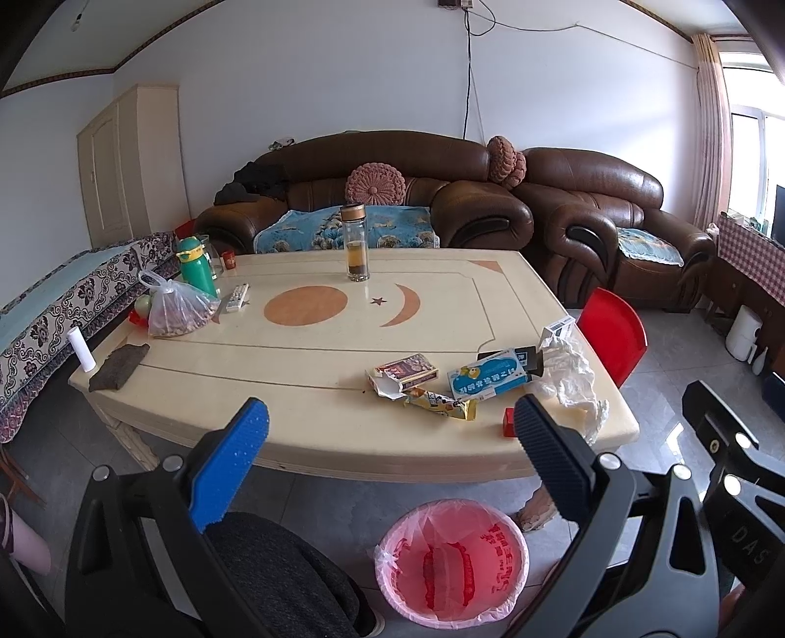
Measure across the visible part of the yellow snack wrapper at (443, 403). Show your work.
Actual size ~ 10.6 cm
Opposite edges: (405, 395), (476, 411)
Size in the image = sqrt((476 - 405)**2 + (411 - 395)**2) = 73 px
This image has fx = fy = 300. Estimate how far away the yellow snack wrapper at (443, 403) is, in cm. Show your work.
Depth = focal length * actual size / size in the image = 300 * 10.6 / 73 = 43.6 cm
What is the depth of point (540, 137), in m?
1.80
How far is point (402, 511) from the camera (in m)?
0.70
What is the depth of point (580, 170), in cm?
166.1
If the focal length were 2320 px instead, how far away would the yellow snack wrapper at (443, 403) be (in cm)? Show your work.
Depth = focal length * actual size / size in the image = 2320 * 10.6 / 73 = 336.9 cm
